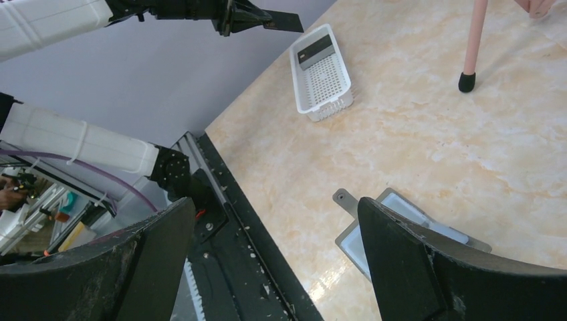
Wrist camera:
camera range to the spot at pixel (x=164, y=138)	81.0 centimeters
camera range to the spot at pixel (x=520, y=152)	32.3 centimeters
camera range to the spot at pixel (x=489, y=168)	33.3 centimeters
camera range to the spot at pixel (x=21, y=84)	61.0 centimeters
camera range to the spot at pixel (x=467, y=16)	48.5 centimeters
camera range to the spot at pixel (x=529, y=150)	32.0 centimeters
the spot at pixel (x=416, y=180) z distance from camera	37.3 centimeters
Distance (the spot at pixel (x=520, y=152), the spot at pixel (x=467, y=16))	29.0 centimeters
